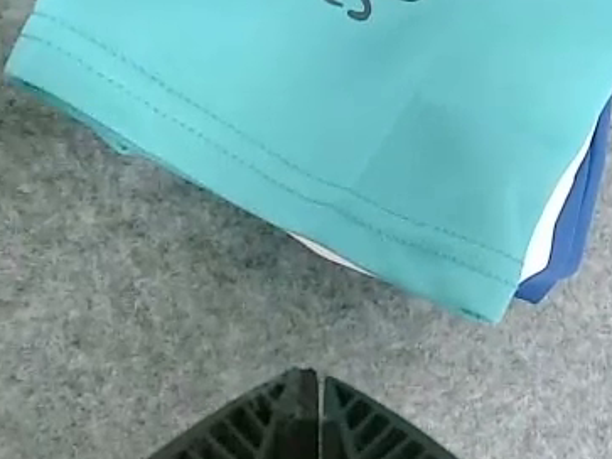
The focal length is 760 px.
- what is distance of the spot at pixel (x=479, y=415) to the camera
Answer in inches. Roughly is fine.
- 10 inches
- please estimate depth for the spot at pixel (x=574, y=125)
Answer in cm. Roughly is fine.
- 20 centimetres
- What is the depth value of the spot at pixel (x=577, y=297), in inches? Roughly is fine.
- 11 inches
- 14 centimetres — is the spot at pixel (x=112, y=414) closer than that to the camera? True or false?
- false
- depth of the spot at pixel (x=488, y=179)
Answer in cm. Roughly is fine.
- 20 centimetres
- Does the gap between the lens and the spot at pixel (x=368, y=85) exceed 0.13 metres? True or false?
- true
